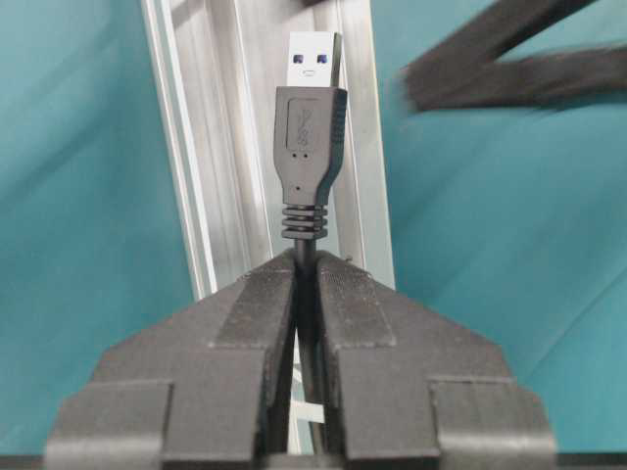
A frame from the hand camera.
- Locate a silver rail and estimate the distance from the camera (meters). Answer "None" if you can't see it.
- column 255, row 117, 0.174 m
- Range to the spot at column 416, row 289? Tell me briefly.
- Depth: 0.247 m.
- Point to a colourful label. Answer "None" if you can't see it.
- None
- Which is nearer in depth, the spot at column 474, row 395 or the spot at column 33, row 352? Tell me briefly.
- The spot at column 474, row 395 is nearer the lens.
